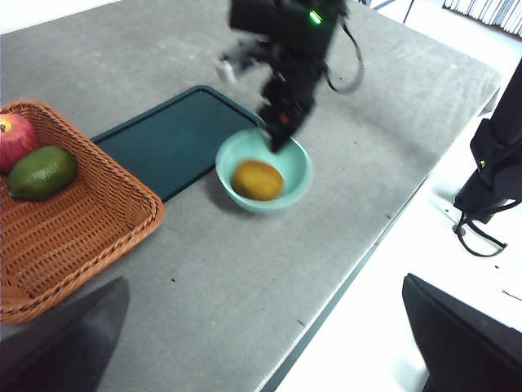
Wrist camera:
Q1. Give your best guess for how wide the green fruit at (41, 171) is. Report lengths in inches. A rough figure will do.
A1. Just about 2 inches.

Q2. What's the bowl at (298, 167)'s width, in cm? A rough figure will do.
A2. About 13 centimeters.

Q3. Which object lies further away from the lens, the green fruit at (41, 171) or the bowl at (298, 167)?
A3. The bowl.

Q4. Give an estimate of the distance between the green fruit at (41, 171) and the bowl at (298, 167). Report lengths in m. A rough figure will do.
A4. Estimated: 0.33 meters.

